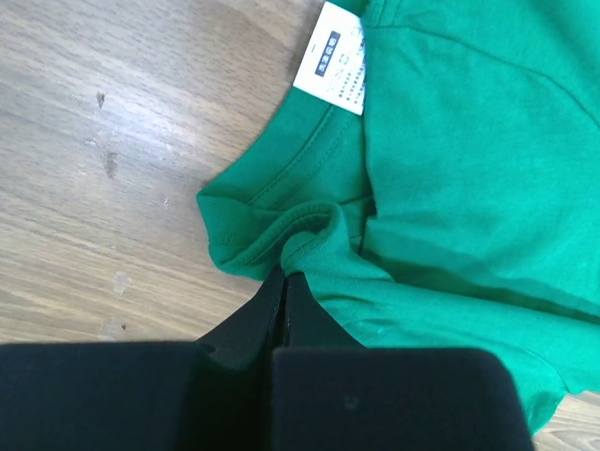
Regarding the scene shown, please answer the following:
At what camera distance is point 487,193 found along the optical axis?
7.24 inches

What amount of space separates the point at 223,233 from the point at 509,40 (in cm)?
14.0

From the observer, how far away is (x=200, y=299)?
0.651 feet

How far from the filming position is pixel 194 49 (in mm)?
144

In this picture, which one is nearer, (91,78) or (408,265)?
(91,78)

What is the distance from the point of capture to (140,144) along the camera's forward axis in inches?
6.21

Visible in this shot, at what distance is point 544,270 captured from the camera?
0.701 ft

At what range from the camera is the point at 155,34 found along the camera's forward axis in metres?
0.140

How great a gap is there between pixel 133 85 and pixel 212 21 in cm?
3.8

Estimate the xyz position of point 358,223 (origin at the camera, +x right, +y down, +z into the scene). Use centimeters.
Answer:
(2.7, -0.1, 18.1)

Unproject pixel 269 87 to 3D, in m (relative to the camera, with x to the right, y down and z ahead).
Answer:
(-0.012, -0.054, 0.154)

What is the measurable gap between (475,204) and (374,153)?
0.059m

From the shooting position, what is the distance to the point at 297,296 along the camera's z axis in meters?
0.108

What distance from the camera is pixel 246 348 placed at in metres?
0.073

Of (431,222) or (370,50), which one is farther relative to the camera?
(431,222)

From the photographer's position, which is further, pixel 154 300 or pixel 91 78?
pixel 154 300

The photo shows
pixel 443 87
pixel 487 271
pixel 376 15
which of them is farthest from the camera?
pixel 487 271

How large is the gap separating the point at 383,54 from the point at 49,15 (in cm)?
11.8

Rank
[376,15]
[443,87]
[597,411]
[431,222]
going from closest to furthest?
[376,15]
[443,87]
[431,222]
[597,411]

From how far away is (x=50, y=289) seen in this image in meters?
0.184

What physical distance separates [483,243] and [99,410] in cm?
19.8

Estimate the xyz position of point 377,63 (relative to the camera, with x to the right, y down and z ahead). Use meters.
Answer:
(0.029, -0.061, 0.148)

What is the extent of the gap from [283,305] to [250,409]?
1.98 inches
